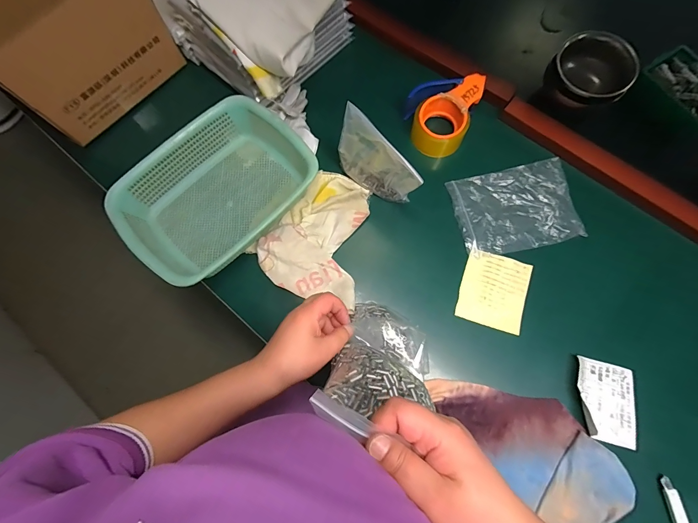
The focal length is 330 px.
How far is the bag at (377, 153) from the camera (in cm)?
51.4
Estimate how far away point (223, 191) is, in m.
0.505
